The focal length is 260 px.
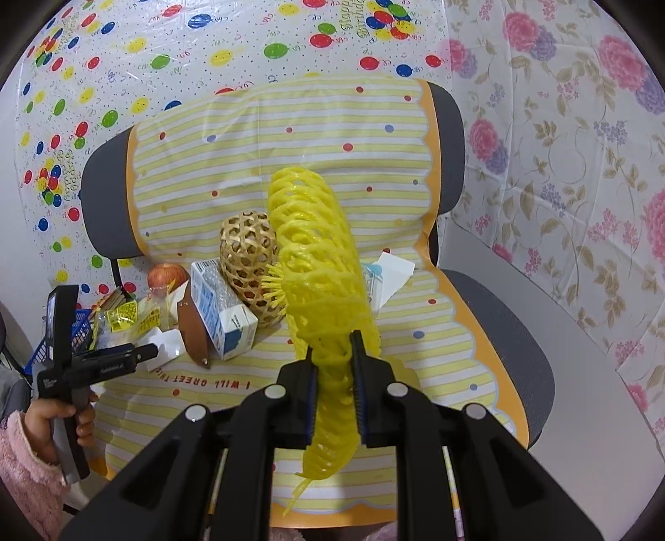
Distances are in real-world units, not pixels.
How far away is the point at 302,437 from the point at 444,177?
43.6 cm

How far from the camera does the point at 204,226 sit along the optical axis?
39.3cm

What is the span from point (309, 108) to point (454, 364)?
1.383ft

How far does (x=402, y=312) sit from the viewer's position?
1.145 feet

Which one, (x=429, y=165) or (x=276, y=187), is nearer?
(x=276, y=187)

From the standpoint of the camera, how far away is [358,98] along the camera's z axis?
344 mm

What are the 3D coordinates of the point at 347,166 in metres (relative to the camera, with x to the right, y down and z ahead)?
(0.025, -0.181, 0.376)

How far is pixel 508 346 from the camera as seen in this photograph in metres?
0.26

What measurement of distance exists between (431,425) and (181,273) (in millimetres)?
491

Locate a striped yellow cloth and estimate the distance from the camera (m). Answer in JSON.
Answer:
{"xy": [233, 166], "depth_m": 0.356}

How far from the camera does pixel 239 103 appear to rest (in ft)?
1.08

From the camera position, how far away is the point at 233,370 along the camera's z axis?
0.869 feet

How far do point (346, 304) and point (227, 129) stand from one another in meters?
0.38

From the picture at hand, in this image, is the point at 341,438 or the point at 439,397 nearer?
the point at 341,438

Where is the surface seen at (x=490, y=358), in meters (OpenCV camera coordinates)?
(0.189, 0.092, 0.252)

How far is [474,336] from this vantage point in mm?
285

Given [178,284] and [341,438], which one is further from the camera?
[178,284]

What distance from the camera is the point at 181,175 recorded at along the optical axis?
35.2 centimetres
